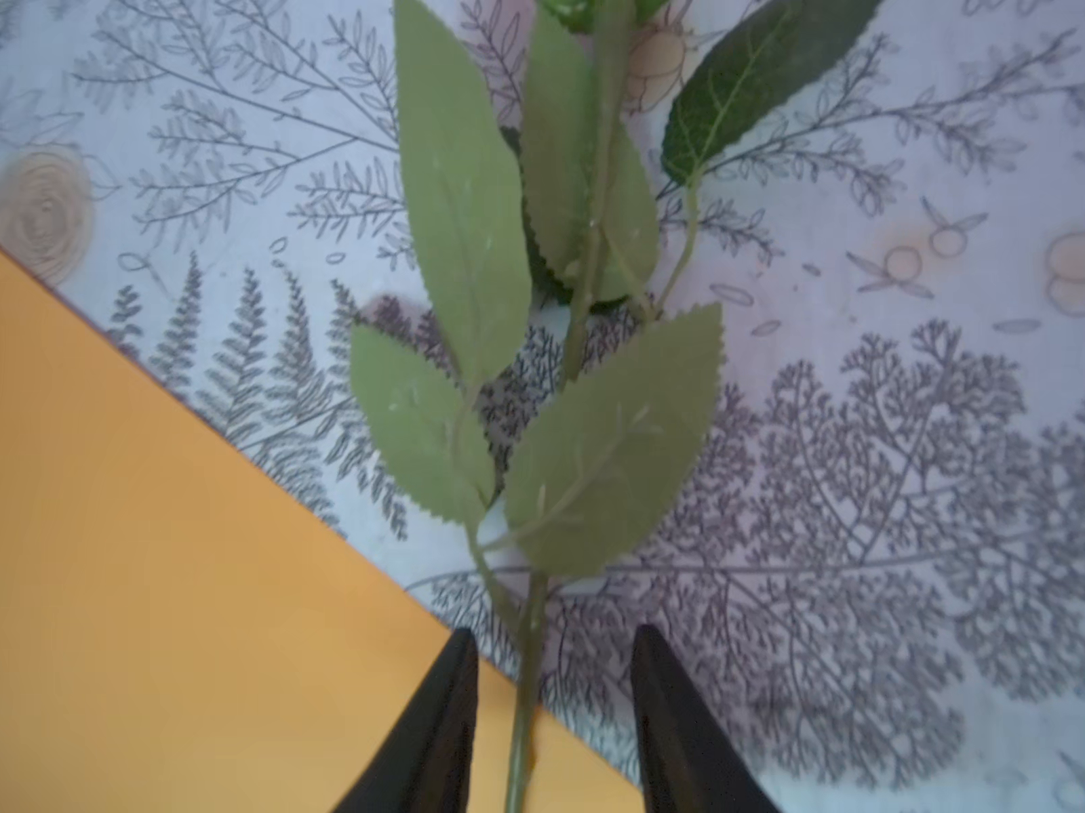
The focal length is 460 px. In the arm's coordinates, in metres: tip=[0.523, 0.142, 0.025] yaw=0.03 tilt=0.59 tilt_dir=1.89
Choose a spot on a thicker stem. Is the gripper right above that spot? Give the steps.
Thicker stem: at (537, 597)
Spot straight below the gripper: (556, 641)
Gap right in the picture ≈ -0.004 m
Gap up in the picture ≈ 0.009 m
Picture right, in the arm's axes = (cos(yaw), sin(yaw)) = (cos(0.03), sin(0.03)) = (1.000, 0.030)
Picture up, in the arm's axes = (-sin(yaw), cos(yaw)) = (-0.030, 1.000)
Move = gap right × picture right + gap up × picture up = -0.004 × (1.000, 0.030) + 0.009 × (-0.030, 1.000) = (-0.004, 0.009) m
New position = tip + move = (0.523, 0.142) + (-0.004, 0.009) = (0.519, 0.151) m
Length of the move = √((-0.004)² + 0.009²) = 0.010 m
Lined up (within 0.02 m)? 0.010 < 0.02, so yes
